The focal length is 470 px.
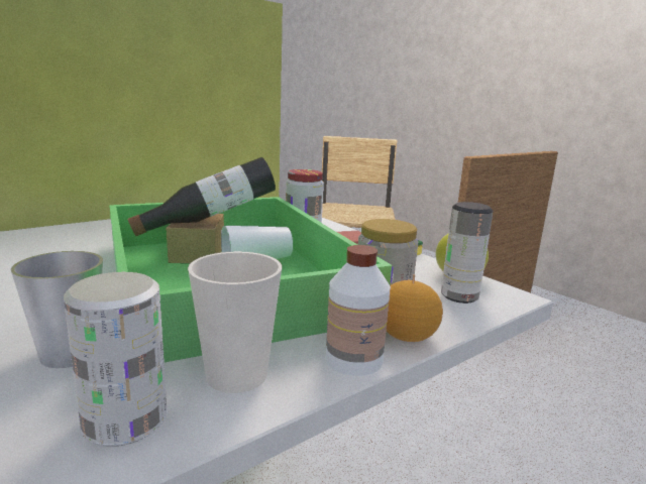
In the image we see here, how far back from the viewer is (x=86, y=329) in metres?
0.327

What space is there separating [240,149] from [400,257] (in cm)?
63.0

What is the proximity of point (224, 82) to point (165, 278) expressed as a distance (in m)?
0.557

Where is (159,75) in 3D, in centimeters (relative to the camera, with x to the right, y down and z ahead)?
(-33.5, -34.3, 96.1)

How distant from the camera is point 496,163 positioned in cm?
201.5

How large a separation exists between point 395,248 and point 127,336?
37.0 centimetres

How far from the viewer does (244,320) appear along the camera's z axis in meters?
0.403

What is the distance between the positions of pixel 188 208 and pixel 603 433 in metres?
1.644

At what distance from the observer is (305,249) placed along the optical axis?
78.2 centimetres

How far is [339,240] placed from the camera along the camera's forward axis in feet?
2.173

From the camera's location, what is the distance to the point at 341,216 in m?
2.497

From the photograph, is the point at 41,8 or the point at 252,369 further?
the point at 41,8

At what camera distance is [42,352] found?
0.451 m

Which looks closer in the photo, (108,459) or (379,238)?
(108,459)

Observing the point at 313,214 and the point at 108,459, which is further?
the point at 313,214

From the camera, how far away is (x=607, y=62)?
2419 mm

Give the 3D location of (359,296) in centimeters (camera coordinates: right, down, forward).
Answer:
(3.5, 5.2, 44.3)
